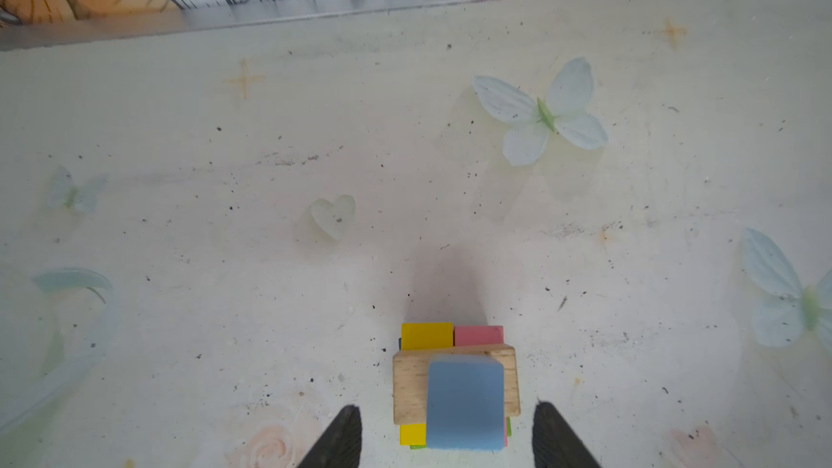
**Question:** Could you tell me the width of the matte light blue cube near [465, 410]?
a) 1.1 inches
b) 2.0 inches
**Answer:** a) 1.1 inches

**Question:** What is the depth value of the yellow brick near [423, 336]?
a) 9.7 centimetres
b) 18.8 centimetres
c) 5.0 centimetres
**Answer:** b) 18.8 centimetres

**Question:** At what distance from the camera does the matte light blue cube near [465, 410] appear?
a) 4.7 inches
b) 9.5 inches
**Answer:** a) 4.7 inches

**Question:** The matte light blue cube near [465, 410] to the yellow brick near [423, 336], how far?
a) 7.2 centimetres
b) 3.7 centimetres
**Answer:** a) 7.2 centimetres

